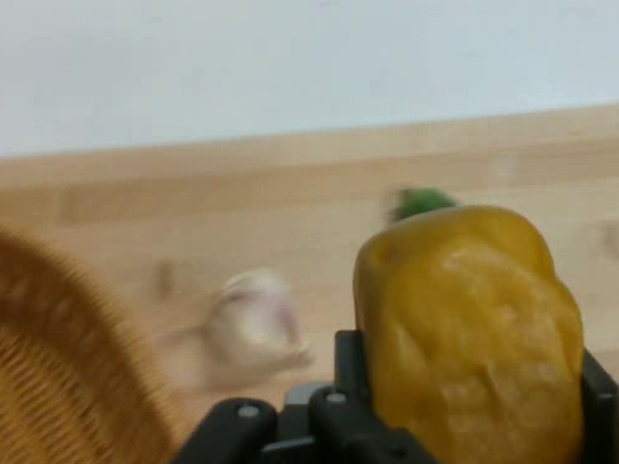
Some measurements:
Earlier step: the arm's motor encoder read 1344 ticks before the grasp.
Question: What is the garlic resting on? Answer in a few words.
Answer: A wooden surface

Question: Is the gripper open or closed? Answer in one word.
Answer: Closed

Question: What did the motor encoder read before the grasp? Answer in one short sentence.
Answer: The motor encoder read 1344 ticks.

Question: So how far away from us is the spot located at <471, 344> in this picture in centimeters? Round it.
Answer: The camera is 14 cm from the spot located at <471, 344>.

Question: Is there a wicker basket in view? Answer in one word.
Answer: Yes

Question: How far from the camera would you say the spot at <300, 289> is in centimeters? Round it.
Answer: Depth: 40 cm.

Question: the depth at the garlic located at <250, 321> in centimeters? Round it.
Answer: 39 cm from the camera.

